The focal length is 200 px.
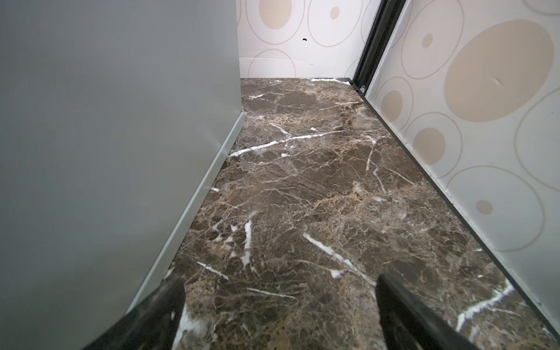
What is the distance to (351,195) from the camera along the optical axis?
0.225 m

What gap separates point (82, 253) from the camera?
3.59 inches

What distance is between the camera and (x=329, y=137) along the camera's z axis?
0.287 m

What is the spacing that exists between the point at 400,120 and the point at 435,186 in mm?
177

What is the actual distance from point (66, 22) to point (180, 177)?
0.103m

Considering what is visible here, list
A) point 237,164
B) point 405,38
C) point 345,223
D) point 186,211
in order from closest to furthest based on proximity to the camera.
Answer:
point 186,211 → point 345,223 → point 237,164 → point 405,38

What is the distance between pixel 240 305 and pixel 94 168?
12.7 centimetres

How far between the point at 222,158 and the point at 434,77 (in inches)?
13.67

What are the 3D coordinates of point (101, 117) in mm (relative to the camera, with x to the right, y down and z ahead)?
(-80, -23, 88)

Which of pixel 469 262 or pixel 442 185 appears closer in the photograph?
pixel 469 262

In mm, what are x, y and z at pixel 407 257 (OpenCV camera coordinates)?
(120, 75, 185)

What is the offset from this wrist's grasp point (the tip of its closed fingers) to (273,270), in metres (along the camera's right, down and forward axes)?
(-0.005, 0.028, 0.073)

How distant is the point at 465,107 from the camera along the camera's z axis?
0.273m

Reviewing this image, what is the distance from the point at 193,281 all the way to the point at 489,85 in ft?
1.283

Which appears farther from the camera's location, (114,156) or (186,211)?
(186,211)

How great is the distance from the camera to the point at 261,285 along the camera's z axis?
0.160 m

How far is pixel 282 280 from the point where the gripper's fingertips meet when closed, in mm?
77

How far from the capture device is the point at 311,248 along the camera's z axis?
18.3cm

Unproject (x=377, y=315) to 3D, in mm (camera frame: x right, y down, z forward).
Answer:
(77, 105, 155)

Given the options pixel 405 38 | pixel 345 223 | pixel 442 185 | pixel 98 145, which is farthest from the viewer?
pixel 405 38

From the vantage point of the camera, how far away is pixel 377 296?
93 mm

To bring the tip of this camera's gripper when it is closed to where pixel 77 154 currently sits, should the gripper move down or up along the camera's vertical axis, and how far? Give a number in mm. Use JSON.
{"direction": "up", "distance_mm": 58}

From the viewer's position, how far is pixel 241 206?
20.3 cm

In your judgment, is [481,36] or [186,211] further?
[481,36]

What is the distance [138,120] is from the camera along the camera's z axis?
0.354 ft

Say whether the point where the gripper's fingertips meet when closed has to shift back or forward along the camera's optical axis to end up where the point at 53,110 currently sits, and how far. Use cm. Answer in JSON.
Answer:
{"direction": "back", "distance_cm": 2.4}

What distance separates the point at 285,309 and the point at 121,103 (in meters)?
0.164
